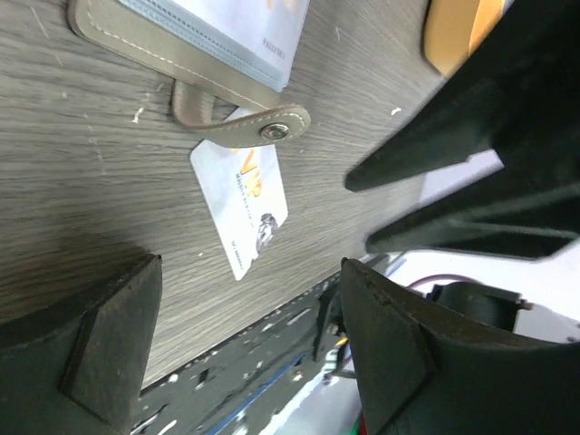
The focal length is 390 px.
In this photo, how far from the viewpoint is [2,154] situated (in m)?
0.09

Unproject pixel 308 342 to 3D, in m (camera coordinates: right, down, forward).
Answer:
(0.015, 0.107, 0.338)

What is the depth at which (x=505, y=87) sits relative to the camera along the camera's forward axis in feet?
0.52

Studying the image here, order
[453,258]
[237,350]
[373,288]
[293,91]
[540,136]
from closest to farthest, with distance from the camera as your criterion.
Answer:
[373,288], [540,136], [293,91], [237,350], [453,258]

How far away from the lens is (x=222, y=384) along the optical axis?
226 mm

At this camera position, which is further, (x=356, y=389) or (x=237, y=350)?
(x=356, y=389)

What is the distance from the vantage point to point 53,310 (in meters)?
0.09

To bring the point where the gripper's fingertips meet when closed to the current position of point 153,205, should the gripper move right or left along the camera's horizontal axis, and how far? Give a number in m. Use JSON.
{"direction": "left", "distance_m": 0.034}

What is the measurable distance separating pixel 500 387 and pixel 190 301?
0.14 m

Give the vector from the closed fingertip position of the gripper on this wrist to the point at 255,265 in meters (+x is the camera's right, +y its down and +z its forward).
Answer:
(-0.004, 0.008, 0.072)

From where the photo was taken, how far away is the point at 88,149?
109mm

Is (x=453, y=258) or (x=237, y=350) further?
(x=453, y=258)

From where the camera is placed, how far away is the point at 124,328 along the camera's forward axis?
0.343ft

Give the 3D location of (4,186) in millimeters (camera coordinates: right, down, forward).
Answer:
(-72, -8, 92)

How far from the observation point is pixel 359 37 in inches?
10.11

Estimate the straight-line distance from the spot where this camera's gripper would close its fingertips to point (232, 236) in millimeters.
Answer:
46

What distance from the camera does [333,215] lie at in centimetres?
31.3

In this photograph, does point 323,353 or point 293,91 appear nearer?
point 293,91

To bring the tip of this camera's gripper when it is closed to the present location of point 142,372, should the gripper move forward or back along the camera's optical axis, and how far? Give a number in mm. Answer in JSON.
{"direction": "back", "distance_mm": 27}

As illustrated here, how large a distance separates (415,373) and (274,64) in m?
0.13

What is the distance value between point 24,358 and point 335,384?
1.527ft

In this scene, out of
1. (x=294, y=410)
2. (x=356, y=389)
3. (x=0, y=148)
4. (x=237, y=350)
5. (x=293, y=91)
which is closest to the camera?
(x=0, y=148)

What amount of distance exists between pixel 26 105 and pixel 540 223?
181 millimetres

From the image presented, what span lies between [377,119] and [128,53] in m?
0.26

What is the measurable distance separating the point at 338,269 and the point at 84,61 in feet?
0.97

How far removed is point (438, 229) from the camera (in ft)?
0.53

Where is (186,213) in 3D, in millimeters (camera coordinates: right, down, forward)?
(-42, -2, 156)
